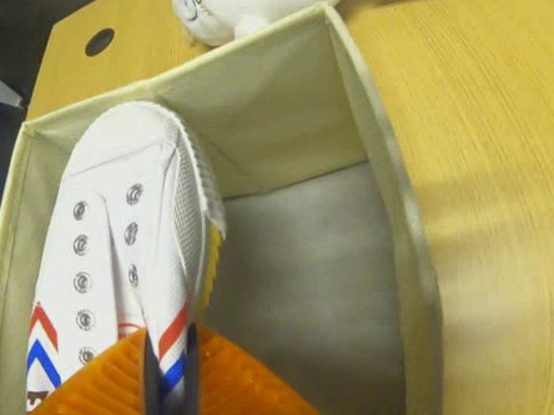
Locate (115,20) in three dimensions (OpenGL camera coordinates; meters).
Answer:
(-0.237, 0.334, -0.535)

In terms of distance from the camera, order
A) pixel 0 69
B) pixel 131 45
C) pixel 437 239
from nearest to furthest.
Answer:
pixel 437 239 → pixel 131 45 → pixel 0 69

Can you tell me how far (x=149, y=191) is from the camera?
0.146m

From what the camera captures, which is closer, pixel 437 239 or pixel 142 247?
pixel 142 247

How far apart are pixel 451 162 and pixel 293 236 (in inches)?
5.32

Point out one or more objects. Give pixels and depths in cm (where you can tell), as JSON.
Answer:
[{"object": "open beige fabric storage box", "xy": [396, 231]}, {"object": "white canvas shoe", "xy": [121, 231], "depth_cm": 14.5}]

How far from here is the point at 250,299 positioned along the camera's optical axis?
0.313 metres

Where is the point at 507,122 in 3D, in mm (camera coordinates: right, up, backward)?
(181, 66, -272)

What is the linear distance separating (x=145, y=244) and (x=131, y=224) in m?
0.012

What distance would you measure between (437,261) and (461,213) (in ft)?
0.133

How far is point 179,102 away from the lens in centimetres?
19.8

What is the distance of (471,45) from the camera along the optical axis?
0.976ft

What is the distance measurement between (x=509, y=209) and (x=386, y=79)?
6.25 inches

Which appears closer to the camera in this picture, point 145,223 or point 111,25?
point 145,223

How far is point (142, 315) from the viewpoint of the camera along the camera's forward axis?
133 millimetres

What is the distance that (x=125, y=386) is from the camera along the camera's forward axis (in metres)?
0.100

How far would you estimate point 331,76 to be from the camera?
0.190 metres

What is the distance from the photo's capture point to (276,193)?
32.9 cm
